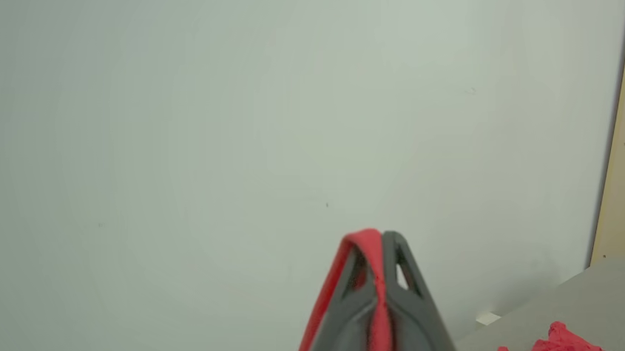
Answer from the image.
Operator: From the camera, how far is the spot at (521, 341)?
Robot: ~61.7 centimeters.
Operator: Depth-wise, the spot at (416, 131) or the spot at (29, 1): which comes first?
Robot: The spot at (29, 1).
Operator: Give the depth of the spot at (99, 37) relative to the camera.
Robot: ~51.1 centimeters.
